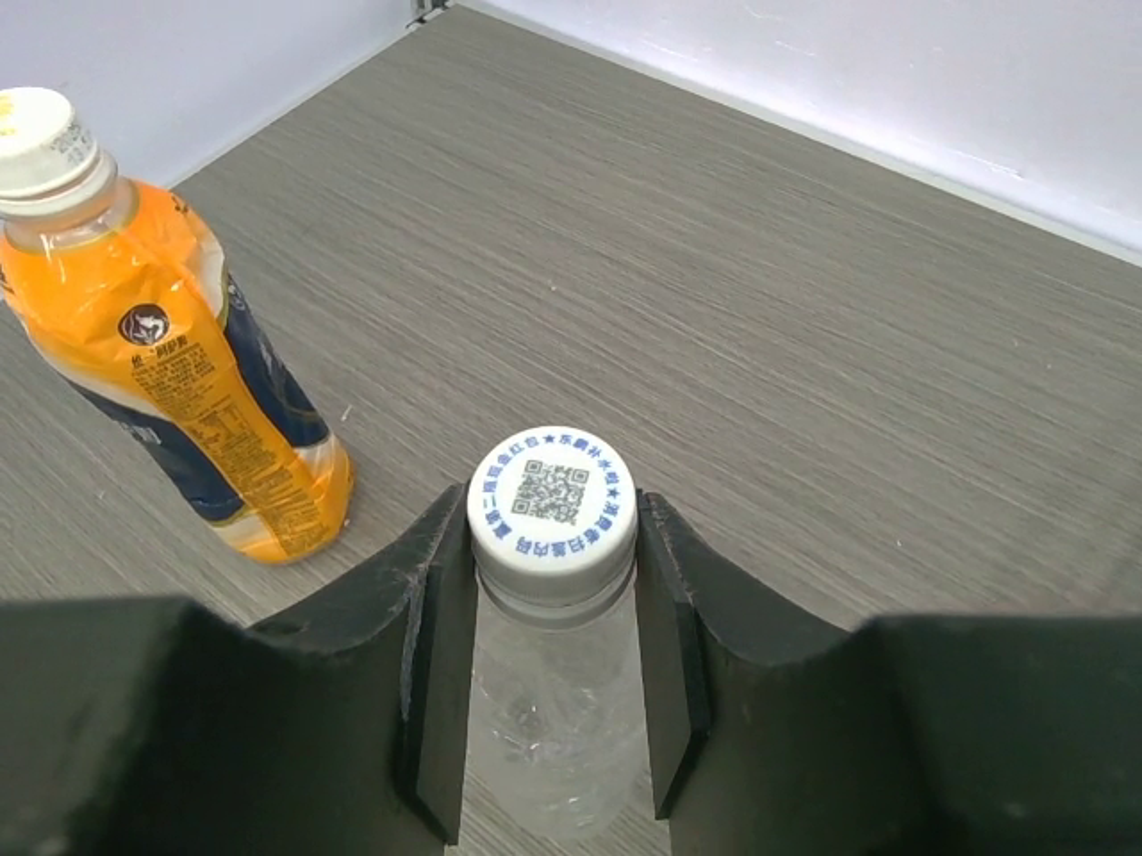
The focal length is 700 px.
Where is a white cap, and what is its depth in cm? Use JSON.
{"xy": [554, 516], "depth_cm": 11.6}
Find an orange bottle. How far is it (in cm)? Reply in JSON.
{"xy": [120, 289], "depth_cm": 19.3}
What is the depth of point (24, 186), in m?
0.171
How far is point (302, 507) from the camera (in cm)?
30.7
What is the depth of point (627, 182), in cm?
48.2
